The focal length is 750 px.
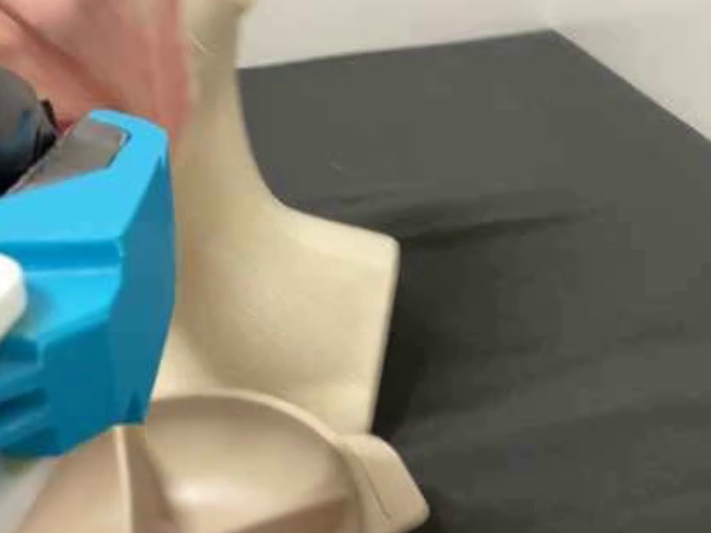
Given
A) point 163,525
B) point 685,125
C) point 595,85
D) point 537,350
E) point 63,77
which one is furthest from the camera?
point 595,85

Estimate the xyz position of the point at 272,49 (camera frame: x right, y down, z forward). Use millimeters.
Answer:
(-114, -301, 1058)

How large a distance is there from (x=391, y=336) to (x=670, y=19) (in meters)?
0.447

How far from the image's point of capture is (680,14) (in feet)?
2.195

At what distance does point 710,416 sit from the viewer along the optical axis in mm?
360

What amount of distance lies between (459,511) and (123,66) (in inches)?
8.97

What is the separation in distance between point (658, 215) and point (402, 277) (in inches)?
7.53

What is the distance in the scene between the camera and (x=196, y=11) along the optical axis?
27.8 cm

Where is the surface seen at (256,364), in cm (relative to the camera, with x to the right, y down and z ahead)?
(-4.7, 4.7, 36.2)

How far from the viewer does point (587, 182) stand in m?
0.593

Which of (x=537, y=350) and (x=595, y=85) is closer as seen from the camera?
(x=537, y=350)

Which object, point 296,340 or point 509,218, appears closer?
point 296,340

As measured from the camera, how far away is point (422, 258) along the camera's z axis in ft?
1.732

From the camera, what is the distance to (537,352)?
420 mm

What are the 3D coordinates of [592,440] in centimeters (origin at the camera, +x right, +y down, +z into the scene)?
(11.4, 8.4, 35.8)

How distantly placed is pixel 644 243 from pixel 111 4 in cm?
38.2

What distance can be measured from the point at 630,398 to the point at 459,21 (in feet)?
2.489

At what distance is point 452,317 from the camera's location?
0.461 meters

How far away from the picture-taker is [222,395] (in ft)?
1.123

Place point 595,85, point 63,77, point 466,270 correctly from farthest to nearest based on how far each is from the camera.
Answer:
point 595,85
point 466,270
point 63,77

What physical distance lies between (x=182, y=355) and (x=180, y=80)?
140 mm

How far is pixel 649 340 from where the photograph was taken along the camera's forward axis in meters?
0.416

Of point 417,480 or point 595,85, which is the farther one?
point 595,85
